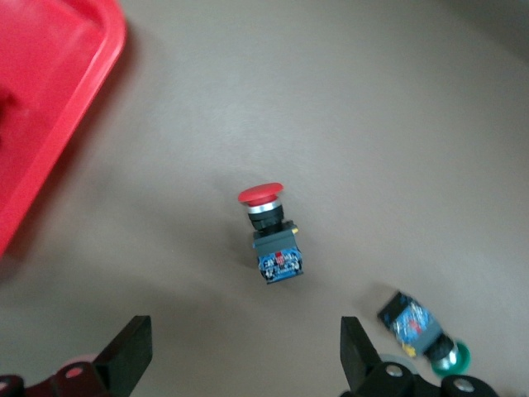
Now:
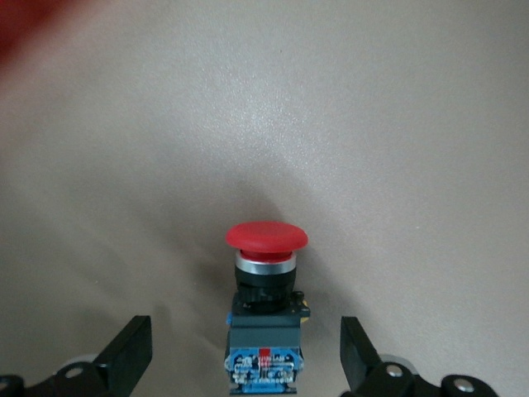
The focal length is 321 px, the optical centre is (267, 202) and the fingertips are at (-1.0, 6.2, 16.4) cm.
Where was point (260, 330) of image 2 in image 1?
[272, 243]
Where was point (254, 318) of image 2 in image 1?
[267, 237]
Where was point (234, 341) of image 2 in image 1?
[260, 253]
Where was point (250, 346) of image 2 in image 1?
[270, 253]
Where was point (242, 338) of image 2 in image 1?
[264, 250]
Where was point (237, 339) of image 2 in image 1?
[261, 251]
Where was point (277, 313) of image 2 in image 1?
[278, 231]
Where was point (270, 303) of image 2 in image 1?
[273, 226]
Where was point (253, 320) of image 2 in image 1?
[266, 238]
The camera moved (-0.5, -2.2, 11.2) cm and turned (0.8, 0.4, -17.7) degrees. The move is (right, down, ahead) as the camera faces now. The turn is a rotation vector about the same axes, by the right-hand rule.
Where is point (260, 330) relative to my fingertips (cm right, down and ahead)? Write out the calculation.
Match in image 1: (272, 243)
Lens distortion: small
With the camera's turn undone = (272, 243) rotated by (-0.8, -0.4, 17.7) degrees = (256, 247)
Shift in y = 247 - 330 = -83 px
Pixels from centre = 247 - 202 = 45 px
Depth = (focal length · move down - pixels from centre · move ahead) / shift = (321 · (-2.2) - 45 · 11.2) / (-83) = (-706.2 - 504) / (-83) = -1210.2 / (-83) = 14.6 cm
Right of the camera = (x - centre x) · depth / focal length = (260 - 267) · 14.6 / 321 = -0.3 cm
Down from the camera = (y - centre y) · depth / focal length = (330 - 202) · 14.6 / 321 = 5.8 cm
From the fingertips = (right, down, depth) - fingertips = (-0.3, 5.8, 14.6) - (-1.0, 6.2, 16.4) = (0.7, -0.4, -1.8) cm
Would the fingertips close on that exact spot? yes
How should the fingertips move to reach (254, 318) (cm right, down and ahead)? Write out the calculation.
Match in image 1: (267, 237)
Lens distortion: small
With the camera's turn undone = (267, 237) rotated by (-0.8, -0.4, 17.7) degrees = (253, 239)
Shift in y = 239 - 318 = -79 px
Pixels from centre = 239 - 202 = 37 px
Depth = (focal length · move down - pixels from centre · move ahead) / shift = (321 · (-2.2) - 37 · 11.2) / (-79) = (-706.2 - 414.4) / (-79) = -1120.6 / (-79) = 14.2 cm
Right of the camera = (x - centre x) · depth / focal length = (254 - 267) · 14.2 / 321 = -0.6 cm
Down from the camera = (y - centre y) · depth / focal length = (318 - 202) · 14.2 / 321 = 5.1 cm
From the fingertips = (right, down, depth) - fingertips = (-0.6, 5.1, 14.2) - (-1.0, 6.2, 16.4) = (0.4, -1.1, -2.2) cm
Would the fingertips close on that exact spot? maybe
